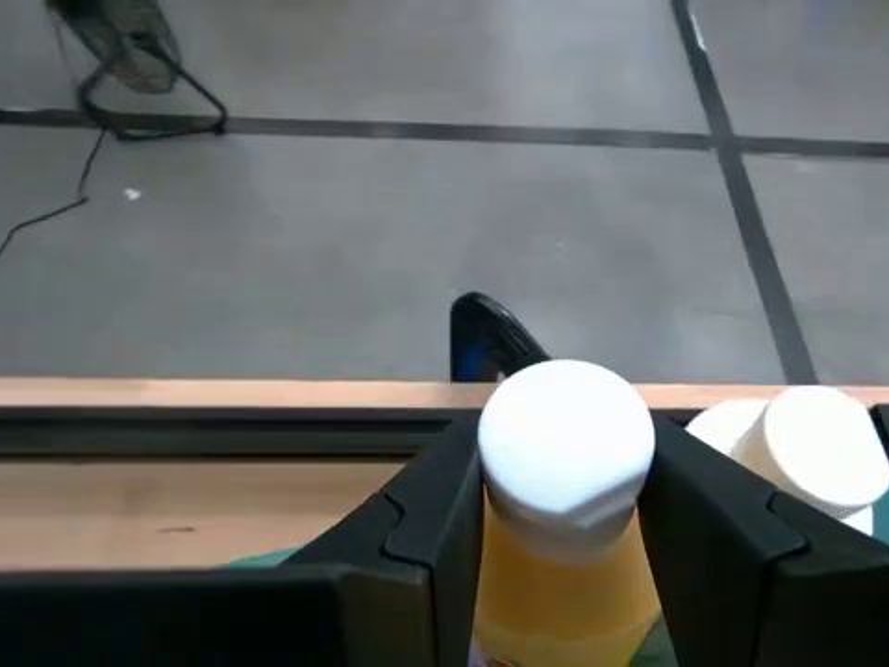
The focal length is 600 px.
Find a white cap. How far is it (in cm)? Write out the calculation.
Location: (567, 436)
Edges: (529, 548), (591, 364)
Apparent size = sqrt((591 - 529)^2 + (548 - 364)^2) = 194 px
Real size ≈ 3.1 cm
Depth = focal length * real size / apparent size = 600 * 3.1 / 194 = 9.6 cm
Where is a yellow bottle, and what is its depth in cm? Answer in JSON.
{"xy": [567, 608], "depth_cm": 10.3}
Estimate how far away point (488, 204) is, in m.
1.564
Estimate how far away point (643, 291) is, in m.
1.436
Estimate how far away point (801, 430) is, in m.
0.126
